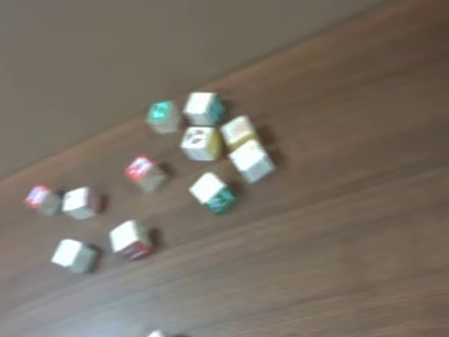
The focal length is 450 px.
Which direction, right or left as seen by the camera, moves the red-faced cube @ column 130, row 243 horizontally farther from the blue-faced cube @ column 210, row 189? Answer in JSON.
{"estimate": "left"}
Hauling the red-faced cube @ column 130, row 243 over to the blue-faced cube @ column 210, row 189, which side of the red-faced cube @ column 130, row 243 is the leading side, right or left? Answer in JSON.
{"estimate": "right"}
